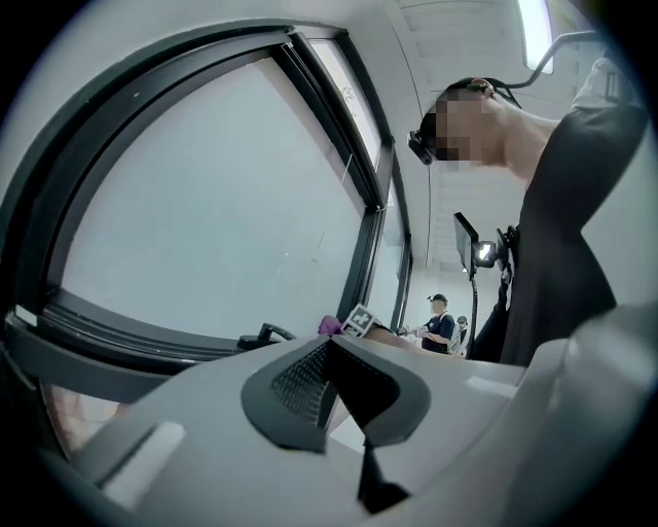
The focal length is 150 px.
* **point <222, 171> distance from viewpoint (centimeters):** 25
* **camera distance point <422, 235> minus point <337, 170> (centimeters):** 162
* **line length point <341, 220> to point <249, 297> (centimeters):** 47
